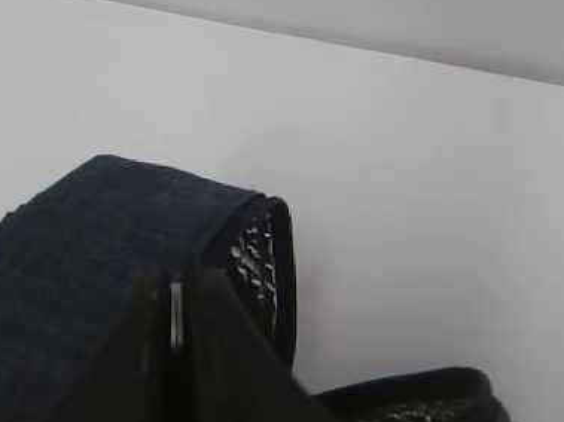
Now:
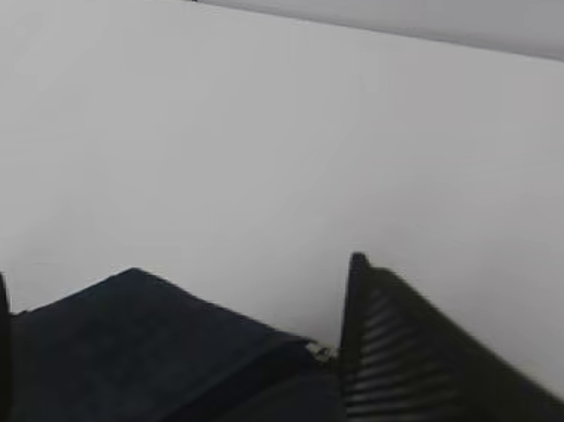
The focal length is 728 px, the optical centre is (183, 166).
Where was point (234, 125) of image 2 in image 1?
[98, 113]
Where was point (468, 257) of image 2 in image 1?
[363, 239]
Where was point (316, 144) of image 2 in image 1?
[193, 132]
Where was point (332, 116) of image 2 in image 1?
[205, 102]
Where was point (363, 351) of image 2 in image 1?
on the gripper
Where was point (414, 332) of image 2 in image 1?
on the gripper
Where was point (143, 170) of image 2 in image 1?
out of view
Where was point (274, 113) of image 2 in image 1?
[142, 100]
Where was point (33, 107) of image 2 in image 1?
out of view
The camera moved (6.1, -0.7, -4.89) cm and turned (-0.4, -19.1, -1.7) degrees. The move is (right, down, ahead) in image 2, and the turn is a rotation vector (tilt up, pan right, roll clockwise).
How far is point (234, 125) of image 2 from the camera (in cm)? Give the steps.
In image 1: (98, 113)
Lens distortion: small
With the camera's turn undone = (98, 113) rotated by (0.4, 19.1, 1.7) degrees = (345, 108)
Parallax in x = 345 - 234 = 111 px
Pixels from centre = 345 - 183 = 162 px
Depth = (focal length * move right - pixels from centre * move ahead) / parallax = (728 * 6.1 - 162 * (-4.89)) / 111 = (4440.8 - (-792.18)) / 111 = 5232.98 / 111 = 47.1 cm
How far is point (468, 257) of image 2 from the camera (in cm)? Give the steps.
In image 1: (363, 239)
Lens distortion: small
With the camera's turn undone = (363, 239) rotated by (0.4, 19.1, 1.7) degrees = (652, 255)
Parallax in x = 652 - 468 = 184 px
Pixels from centre = 652 - 183 = 469 px
Depth = (focal length * move right - pixels from centre * move ahead) / parallax = (728 * 6.1 - 469 * (-4.89)) / 184 = (4440.8 - (-2293.41)) / 184 = 6734.21 / 184 = 36.6 cm
